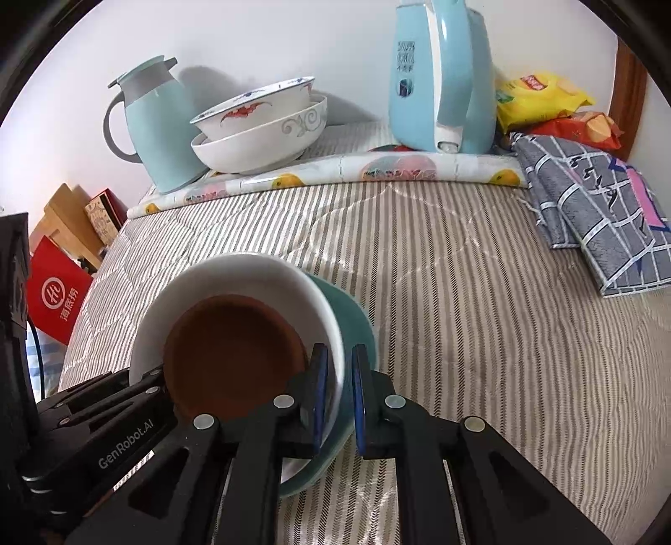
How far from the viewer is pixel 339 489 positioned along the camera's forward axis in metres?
0.12

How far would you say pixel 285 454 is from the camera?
0.214 ft

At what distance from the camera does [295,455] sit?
65 millimetres

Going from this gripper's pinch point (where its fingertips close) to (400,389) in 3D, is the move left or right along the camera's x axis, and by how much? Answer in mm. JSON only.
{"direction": "right", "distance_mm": 38}

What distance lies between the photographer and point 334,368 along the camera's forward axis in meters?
0.10

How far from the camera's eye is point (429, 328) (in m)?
0.17

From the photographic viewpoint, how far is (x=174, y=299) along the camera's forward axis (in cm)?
13.4

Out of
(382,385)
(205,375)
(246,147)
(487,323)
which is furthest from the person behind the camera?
(246,147)

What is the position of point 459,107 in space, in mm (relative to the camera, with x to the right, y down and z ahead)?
(112, -168, 182)

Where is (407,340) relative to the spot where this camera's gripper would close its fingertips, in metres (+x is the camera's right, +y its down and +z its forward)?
(0.046, 0.001, 0.044)

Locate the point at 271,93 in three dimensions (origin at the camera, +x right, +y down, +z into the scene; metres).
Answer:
(-0.074, -0.207, 0.215)

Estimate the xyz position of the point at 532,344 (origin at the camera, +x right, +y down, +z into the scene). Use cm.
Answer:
(14.3, 4.4, 15.0)

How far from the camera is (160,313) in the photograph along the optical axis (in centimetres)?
12.9

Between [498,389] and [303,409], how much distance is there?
139mm

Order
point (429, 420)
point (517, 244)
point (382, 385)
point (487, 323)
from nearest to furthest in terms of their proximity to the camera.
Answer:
point (429, 420), point (382, 385), point (487, 323), point (517, 244)

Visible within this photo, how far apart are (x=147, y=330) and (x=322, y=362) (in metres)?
0.11

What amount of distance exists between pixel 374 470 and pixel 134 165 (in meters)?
0.75

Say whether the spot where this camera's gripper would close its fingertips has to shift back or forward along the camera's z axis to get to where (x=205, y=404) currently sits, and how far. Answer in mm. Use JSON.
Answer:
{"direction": "back", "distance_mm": 20}

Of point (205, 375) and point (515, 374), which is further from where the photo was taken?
point (515, 374)

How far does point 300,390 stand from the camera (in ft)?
0.28

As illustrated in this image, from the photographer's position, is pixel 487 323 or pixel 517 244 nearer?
pixel 487 323

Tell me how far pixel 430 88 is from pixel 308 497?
37.3 centimetres

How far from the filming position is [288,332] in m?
0.13

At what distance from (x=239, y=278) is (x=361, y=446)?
0.11 meters

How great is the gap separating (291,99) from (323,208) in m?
0.14

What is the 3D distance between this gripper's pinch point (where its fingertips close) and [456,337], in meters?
0.09

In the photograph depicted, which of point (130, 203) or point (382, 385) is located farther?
point (130, 203)
